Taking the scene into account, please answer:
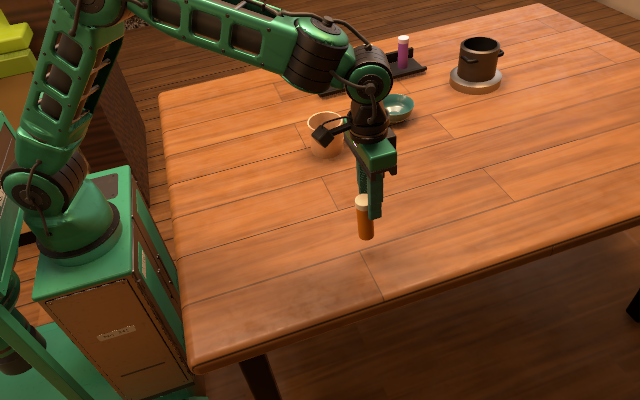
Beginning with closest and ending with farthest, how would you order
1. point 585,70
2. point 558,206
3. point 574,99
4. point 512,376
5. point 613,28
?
1. point 558,206
2. point 574,99
3. point 585,70
4. point 512,376
5. point 613,28

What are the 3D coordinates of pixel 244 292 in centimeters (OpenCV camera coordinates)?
(-15.0, 18.4, 90.6)

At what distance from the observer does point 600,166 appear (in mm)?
1073

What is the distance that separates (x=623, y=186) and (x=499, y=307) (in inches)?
31.87

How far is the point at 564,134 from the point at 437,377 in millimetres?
879

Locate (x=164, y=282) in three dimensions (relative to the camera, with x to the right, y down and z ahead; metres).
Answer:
(-0.442, 0.235, 1.296)

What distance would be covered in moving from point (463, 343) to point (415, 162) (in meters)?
0.81

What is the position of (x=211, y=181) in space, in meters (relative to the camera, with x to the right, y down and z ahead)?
(-0.278, -0.047, 1.168)

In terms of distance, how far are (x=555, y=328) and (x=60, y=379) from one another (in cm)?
154.8

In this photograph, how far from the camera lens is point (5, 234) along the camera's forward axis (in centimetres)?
96.3

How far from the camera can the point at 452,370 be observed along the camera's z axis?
5.075 ft

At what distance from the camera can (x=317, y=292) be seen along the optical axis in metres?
0.89

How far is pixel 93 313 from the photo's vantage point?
103.2 centimetres

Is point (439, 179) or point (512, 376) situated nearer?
point (439, 179)

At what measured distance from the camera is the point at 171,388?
1332 millimetres

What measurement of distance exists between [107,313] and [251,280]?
0.38 metres

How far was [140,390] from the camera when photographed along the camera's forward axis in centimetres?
128.5

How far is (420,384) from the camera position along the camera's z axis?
1.52 m

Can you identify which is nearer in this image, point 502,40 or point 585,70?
point 585,70

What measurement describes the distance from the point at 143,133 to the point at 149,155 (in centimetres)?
16.9

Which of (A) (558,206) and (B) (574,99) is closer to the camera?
(A) (558,206)

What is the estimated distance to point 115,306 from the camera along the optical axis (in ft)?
3.41

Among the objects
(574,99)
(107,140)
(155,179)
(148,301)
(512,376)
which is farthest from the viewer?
(155,179)
